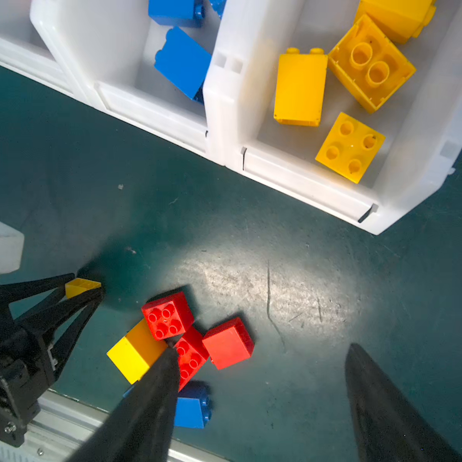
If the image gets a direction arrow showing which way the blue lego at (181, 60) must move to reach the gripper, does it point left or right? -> right
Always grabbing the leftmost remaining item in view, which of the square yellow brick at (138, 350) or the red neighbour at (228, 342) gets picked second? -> the red neighbour
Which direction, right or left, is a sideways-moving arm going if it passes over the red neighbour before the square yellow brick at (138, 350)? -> left
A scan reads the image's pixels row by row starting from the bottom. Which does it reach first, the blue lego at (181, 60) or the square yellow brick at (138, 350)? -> the square yellow brick
